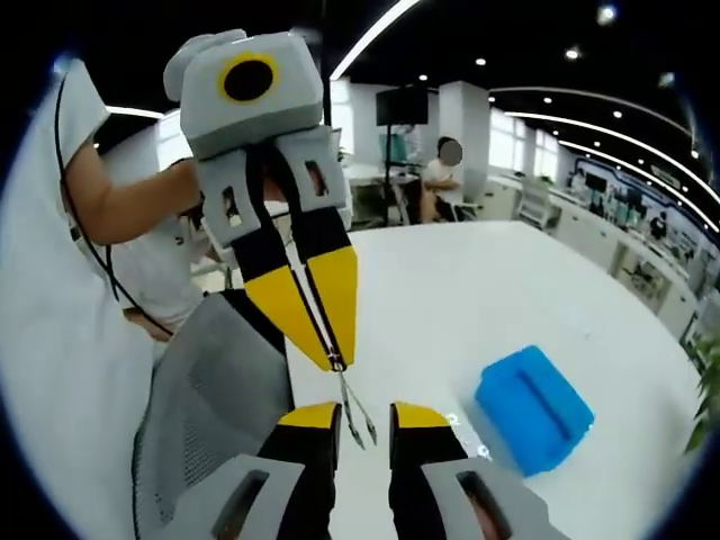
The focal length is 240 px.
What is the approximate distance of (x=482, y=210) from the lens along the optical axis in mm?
3268

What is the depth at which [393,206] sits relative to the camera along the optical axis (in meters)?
2.41

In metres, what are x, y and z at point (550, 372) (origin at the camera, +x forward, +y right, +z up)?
(0.250, 0.273, -0.123)

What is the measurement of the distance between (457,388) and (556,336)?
270mm

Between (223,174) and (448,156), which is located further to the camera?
(448,156)

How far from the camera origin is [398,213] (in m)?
2.43

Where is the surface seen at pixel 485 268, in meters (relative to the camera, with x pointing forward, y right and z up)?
(0.585, 0.332, 0.054)

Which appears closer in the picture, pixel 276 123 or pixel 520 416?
pixel 276 123

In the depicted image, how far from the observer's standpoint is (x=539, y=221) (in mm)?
2188

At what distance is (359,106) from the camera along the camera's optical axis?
345.1cm

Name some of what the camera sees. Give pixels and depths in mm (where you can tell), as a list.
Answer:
- tweezers (354, 431)
- table (473, 294): 489 mm

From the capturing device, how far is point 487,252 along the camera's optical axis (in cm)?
67.0

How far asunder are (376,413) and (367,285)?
11.69 inches

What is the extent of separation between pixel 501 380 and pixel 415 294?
25.2cm

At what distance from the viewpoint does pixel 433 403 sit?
0.28 m

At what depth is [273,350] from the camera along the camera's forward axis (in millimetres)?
343

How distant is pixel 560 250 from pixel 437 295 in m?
0.72

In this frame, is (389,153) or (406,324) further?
(389,153)
